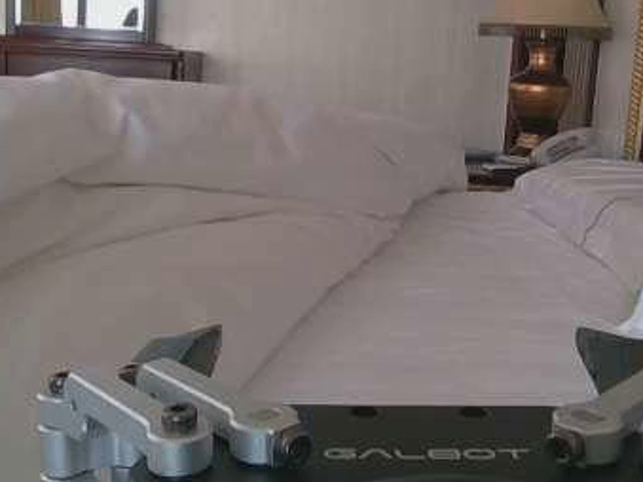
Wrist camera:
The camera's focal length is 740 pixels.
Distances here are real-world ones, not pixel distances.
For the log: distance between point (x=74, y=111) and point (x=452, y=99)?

It's about 316.2 centimetres.

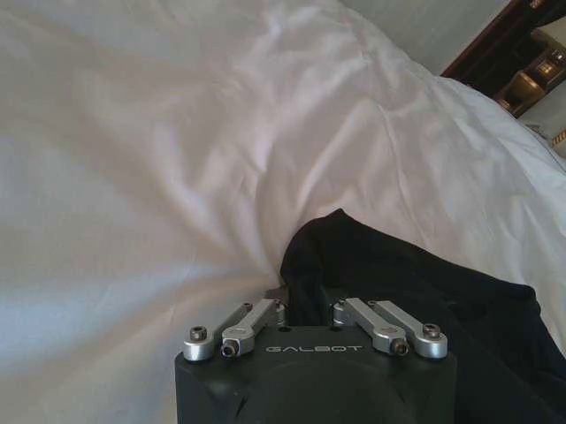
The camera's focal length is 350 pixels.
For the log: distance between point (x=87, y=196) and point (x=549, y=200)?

It's about 106.6 centimetres.

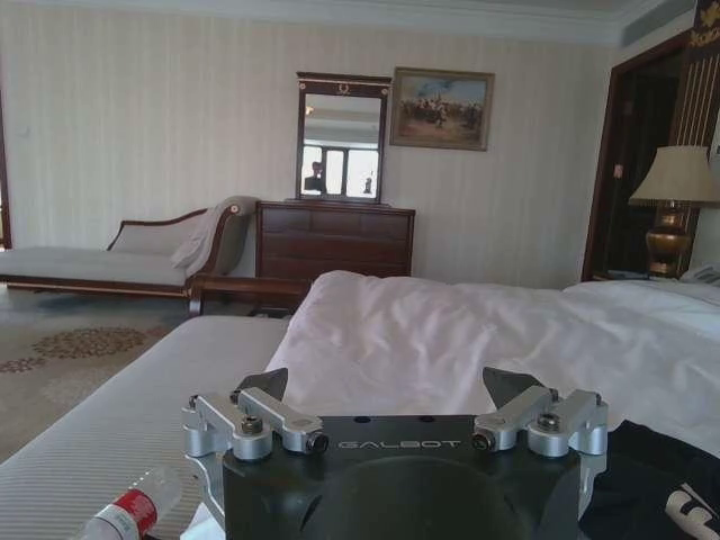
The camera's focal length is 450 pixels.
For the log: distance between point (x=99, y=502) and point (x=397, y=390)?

It's about 50.1 centimetres.

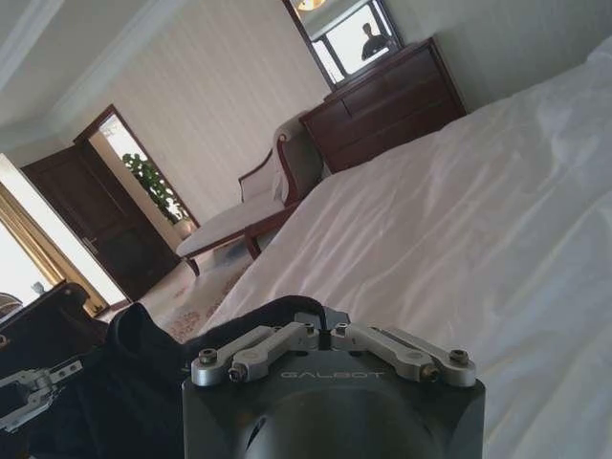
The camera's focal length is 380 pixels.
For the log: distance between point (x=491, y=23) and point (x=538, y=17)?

It's about 29.7 centimetres.

